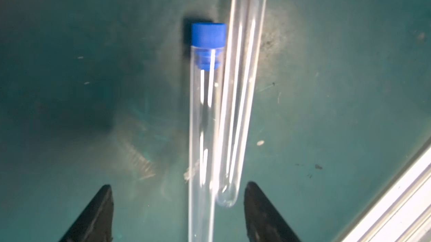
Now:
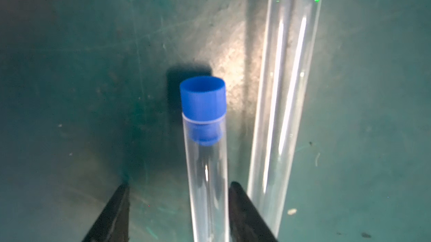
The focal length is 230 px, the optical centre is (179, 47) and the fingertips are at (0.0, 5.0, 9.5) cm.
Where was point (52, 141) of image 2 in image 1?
[73, 71]
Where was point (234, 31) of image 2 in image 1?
out of view
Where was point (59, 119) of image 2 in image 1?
[80, 52]
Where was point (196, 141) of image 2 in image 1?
[201, 68]
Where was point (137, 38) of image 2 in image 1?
out of view
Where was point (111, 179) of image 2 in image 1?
[118, 107]
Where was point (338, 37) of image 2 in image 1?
out of view
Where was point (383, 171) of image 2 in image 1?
[330, 110]
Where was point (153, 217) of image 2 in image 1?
[149, 143]
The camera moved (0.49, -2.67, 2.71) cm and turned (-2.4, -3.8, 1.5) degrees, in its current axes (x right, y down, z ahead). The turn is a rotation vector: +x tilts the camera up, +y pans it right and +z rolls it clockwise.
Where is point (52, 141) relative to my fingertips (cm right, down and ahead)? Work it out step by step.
In image 1: (73, 71)
Lens distortion: small
Without the rotation = (73, 71) rotated by (2.4, 3.8, -1.5) degrees = (92, 63)
Parallax in y = 63 - 141 = -78 px
Pixels from centre = 63 - 47 = 16 px
Depth = (focal length * move down - pixels from centre * move ahead) / parallax = (230 * (-2.67) - 16 * 2.71) / (-78) = (-614.1 - 43.36) / (-78) = -657.46 / (-78) = 8.4 cm
Right of the camera ~ -4.7 cm
Down from the camera ~ 3.2 cm
Offset = (right, down, depth) - fingertips = (-4.7, 3.2, 8.4) - (0.0, 5.0, 9.5) = (-4.7, -1.8, -1.1) cm
Between the fingers? no
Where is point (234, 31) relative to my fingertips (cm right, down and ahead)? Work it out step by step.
In image 1: out of view, so can't triangulate
Depth ~ 8.4 cm
Right of the camera = (x - centre x) * depth / focal length = (234 - 179) * 8.4 / 230 = 2.0 cm
Down from the camera = (y - centre y) * depth / focal length = (31 - 47) * 8.4 / 230 = -0.6 cm
Offset = (right, down, depth) - fingertips = (2.0, -0.6, 8.4) - (0.0, 5.0, 9.5) = (2.0, -5.6, -1.1) cm
Between the fingers? no
